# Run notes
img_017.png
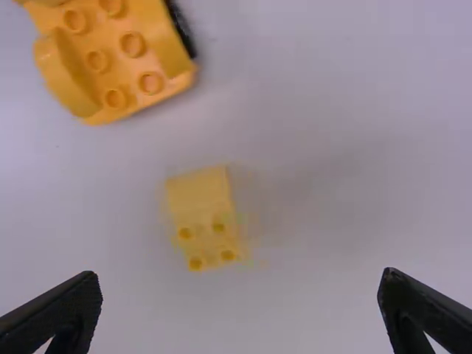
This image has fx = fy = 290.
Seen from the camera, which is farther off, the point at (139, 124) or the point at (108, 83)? point at (139, 124)
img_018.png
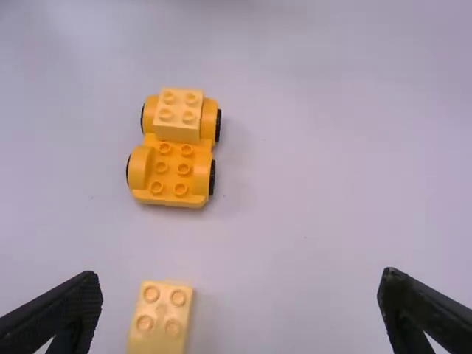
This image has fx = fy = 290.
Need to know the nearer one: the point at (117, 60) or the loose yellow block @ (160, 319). loose yellow block @ (160, 319)
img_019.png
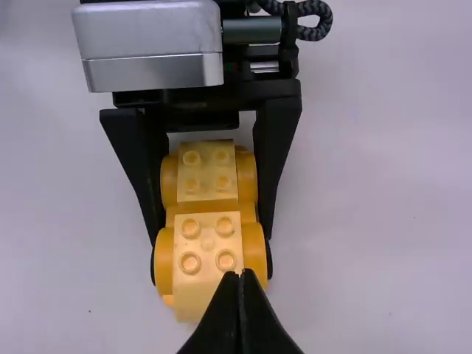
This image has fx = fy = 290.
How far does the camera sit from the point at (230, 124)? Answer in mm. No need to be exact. 188
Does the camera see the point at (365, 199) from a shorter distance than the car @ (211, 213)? Nope.
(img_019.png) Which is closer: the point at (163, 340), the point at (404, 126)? point at (163, 340)
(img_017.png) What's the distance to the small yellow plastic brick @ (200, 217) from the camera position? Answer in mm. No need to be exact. 138
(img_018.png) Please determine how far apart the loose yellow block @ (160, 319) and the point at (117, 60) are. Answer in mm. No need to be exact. 238
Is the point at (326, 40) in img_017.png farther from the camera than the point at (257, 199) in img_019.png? Nope.
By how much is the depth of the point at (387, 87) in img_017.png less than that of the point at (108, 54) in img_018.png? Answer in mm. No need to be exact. 143
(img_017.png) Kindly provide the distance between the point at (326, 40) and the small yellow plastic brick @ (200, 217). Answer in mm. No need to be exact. 101
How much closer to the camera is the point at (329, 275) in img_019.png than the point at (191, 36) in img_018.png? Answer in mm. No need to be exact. 134
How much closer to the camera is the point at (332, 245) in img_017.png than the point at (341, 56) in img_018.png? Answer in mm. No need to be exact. 146
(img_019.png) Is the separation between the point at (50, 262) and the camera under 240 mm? Yep.
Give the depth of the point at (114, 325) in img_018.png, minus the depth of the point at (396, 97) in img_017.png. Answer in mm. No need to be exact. 39
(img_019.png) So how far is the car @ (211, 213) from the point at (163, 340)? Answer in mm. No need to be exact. 72
